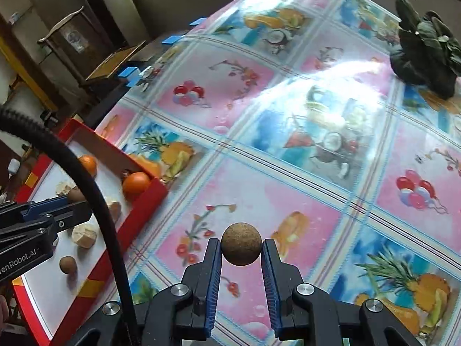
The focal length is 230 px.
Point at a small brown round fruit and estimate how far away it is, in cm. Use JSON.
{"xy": [240, 240], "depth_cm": 11.5}
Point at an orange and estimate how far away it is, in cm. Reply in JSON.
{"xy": [136, 184], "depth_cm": 20.5}
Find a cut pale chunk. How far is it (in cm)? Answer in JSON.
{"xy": [84, 234], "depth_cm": 20.4}
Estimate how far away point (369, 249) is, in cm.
16.0
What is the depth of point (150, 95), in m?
0.30
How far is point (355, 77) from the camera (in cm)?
25.2
